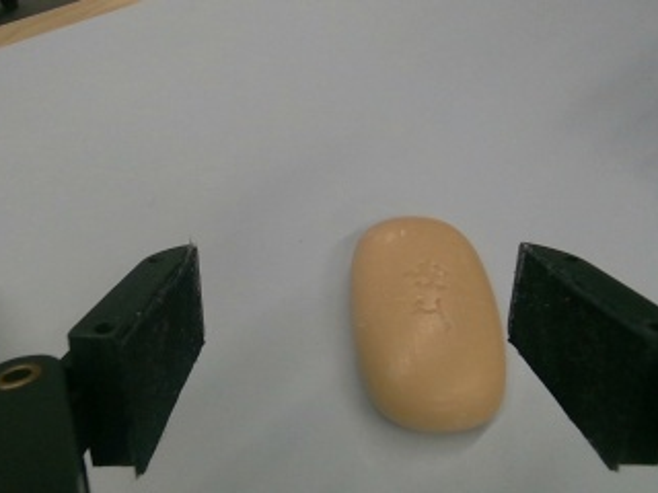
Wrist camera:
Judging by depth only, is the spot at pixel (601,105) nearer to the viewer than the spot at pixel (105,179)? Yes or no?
No

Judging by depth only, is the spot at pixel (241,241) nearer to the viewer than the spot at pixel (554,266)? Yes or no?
No

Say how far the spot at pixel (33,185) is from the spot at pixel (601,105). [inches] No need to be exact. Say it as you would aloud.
Thirteen inches

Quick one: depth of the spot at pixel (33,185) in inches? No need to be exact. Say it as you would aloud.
Nine inches

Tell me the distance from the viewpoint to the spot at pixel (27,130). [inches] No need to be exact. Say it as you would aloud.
Ten inches

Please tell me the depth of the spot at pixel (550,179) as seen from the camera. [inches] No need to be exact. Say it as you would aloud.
Ten inches

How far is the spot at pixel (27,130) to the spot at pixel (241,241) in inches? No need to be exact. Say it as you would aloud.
Six inches

